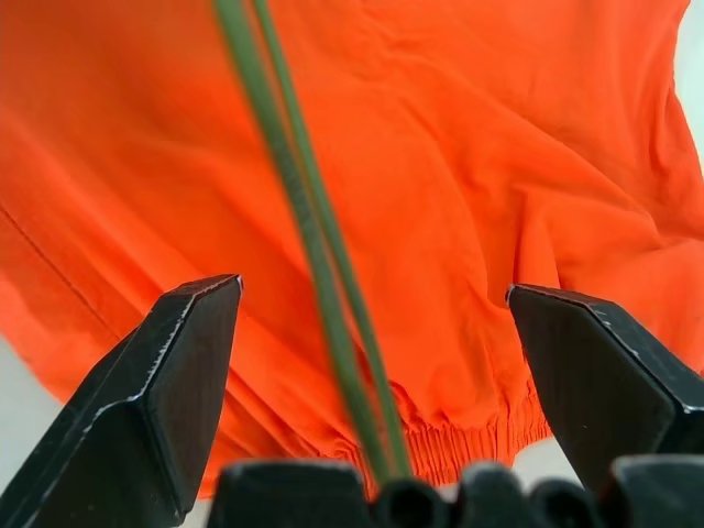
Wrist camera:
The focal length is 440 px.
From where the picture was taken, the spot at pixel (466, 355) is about 8 inches away.
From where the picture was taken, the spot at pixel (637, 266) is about 9 inches away.
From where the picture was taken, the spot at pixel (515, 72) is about 9 inches away.
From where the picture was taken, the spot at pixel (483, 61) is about 9 inches away.
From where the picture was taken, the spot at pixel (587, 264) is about 9 inches away.
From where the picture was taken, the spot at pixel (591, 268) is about 9 inches away.
